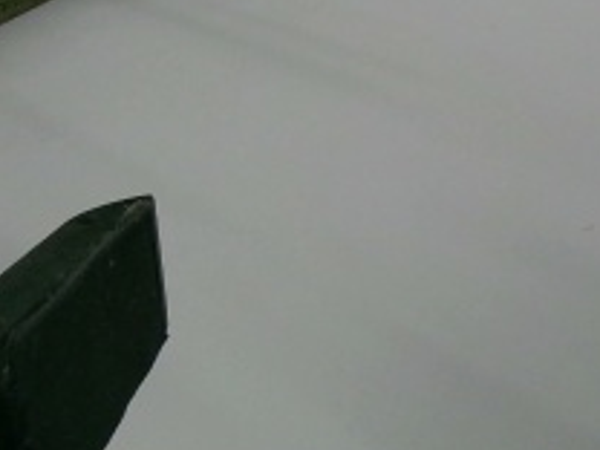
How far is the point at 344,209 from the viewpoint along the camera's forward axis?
0.28 m

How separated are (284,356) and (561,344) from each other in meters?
0.10

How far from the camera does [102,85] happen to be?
0.38m

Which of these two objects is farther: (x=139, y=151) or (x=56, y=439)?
(x=139, y=151)

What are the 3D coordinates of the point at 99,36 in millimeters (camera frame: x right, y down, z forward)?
(-129, -123, 416)

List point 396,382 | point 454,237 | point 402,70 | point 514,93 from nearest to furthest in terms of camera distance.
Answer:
point 396,382 < point 454,237 < point 514,93 < point 402,70

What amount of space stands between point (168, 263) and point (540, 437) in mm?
162

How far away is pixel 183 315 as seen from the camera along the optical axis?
10.11 inches

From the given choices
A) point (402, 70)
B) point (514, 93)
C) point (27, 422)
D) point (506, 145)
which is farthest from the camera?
point (402, 70)

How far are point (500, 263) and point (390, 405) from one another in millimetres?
74

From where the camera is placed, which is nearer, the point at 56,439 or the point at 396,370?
the point at 56,439

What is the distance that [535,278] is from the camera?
24.0 cm

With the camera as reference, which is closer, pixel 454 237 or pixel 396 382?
pixel 396 382

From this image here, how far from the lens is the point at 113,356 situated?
0.08m

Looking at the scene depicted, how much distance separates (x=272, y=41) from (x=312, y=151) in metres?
0.11

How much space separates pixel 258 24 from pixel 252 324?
0.735ft

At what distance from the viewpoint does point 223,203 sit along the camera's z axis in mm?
296

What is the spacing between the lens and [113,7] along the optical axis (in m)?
0.44

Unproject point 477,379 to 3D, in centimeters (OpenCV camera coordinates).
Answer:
(6.2, 5.4, 21.7)

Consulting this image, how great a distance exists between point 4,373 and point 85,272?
15mm

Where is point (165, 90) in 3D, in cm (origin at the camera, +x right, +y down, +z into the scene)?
(-7.5, -7.7, 36.3)

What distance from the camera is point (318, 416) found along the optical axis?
8.62 inches

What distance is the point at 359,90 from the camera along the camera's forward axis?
0.34 m
